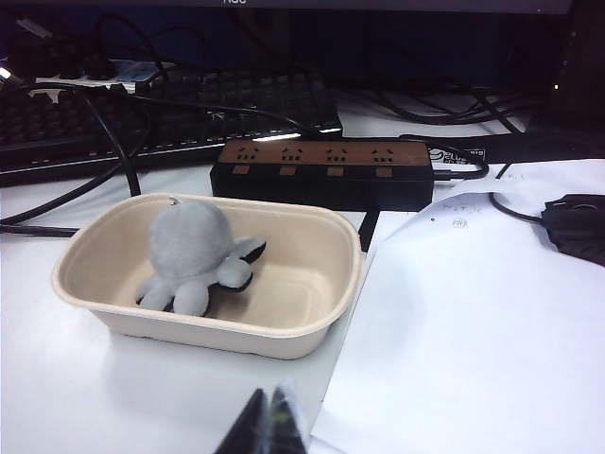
[request] hey which is further back, the octopus @ column 194, row 250 or the power strip @ column 326, row 170
Reply in plain English.
[reply] In this photo, of the octopus @ column 194, row 250 and the power strip @ column 326, row 170, the more distant one is the power strip.
[request] Would the off-white box @ column 209, row 331 be farther from the viewpoint than the paper sheet @ column 473, row 313? Answer yes or no.
[reply] no
[request] When you look at this picture and think about how far things are from the camera, which would you say is nearer, point column 80, row 373 or point column 300, row 180? Reply in plain English.
[reply] Checking point column 80, row 373 against point column 300, row 180, the one with less depth is point column 80, row 373.
